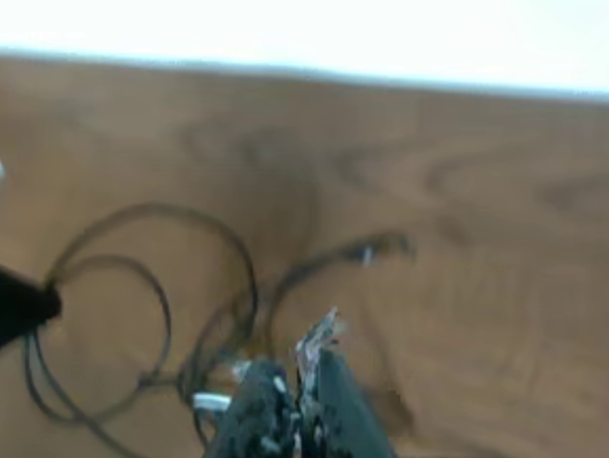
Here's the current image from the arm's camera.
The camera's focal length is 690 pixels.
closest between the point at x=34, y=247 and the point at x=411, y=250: the point at x=411, y=250
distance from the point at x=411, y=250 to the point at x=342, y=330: 0.091 meters
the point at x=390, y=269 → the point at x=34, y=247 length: 0.417 meters
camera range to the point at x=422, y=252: 0.594 meters
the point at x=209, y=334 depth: 0.632 meters
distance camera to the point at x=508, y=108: 0.629 meters
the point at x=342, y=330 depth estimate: 0.587 meters
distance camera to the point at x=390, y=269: 0.597 meters
